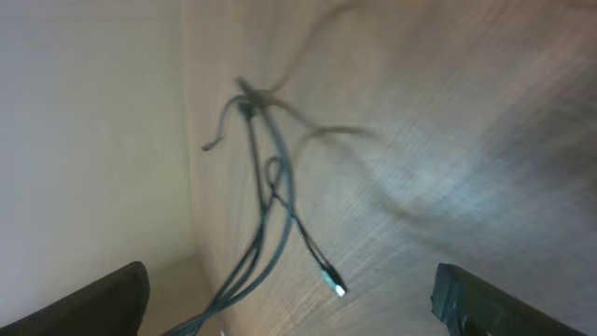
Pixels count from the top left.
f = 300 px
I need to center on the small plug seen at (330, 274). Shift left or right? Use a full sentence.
Relative to the end effector, the small plug seen at (330, 274) falls on the right.
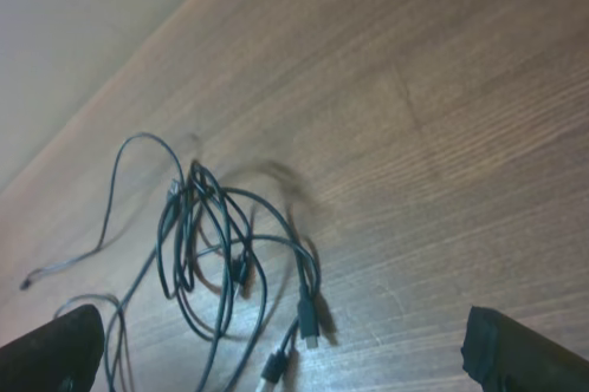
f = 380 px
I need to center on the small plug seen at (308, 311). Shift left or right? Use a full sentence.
Relative to the end effector, the small plug seen at (308, 311) falls on the right.
